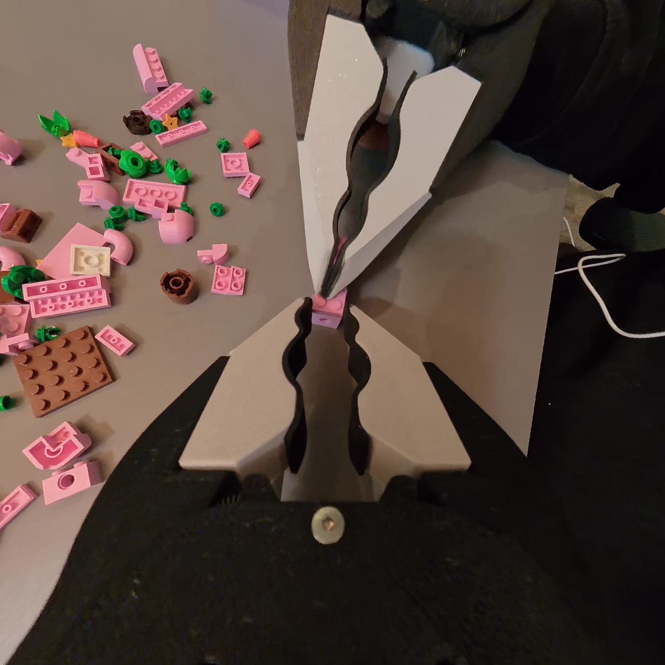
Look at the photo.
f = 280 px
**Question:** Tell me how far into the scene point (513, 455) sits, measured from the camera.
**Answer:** 2.6 in

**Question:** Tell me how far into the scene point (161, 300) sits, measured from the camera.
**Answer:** 6.0 in

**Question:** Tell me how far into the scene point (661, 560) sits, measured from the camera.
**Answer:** 4.8 in

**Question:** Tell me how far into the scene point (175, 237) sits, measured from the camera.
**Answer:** 6.3 in

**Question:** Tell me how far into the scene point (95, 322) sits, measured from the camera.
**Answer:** 5.7 in

